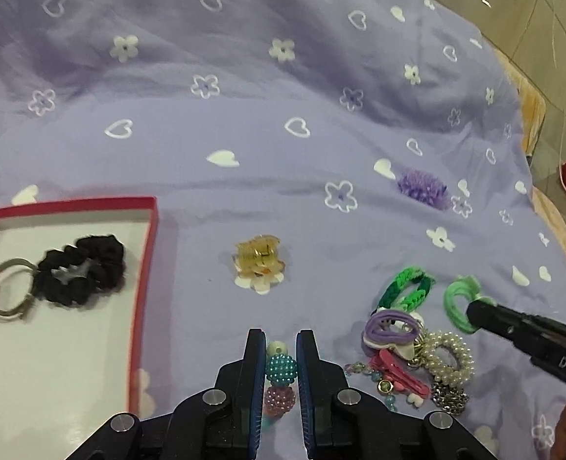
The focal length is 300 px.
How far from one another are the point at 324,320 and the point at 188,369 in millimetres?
115

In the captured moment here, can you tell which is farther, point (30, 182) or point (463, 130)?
point (463, 130)

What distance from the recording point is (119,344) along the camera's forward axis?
18.4cm

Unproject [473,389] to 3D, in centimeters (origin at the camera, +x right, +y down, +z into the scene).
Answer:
(17.7, 14.0, 20.8)

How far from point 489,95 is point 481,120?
0.236 ft

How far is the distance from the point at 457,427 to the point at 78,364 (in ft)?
0.742

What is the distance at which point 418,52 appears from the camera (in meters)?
0.474

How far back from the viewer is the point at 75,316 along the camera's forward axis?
0.190 metres

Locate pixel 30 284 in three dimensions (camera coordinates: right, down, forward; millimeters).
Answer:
(-225, 41, 196)

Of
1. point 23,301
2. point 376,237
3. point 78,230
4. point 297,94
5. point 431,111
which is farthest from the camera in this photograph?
point 431,111

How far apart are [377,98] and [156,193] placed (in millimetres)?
403

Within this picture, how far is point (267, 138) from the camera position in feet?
1.270

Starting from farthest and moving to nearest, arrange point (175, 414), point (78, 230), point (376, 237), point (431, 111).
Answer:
point (431, 111) → point (376, 237) → point (78, 230) → point (175, 414)

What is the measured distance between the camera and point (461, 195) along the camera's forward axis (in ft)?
1.683

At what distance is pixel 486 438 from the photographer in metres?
0.163

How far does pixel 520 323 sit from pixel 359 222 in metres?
0.207

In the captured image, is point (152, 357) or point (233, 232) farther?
point (233, 232)

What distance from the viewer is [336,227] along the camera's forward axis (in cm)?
31.4

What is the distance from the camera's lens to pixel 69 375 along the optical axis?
0.514ft

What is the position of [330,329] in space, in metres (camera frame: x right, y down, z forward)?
(0.038, 0.080, 0.232)

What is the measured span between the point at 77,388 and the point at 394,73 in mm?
607

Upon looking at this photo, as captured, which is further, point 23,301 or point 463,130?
point 463,130

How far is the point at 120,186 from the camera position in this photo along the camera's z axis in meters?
0.283
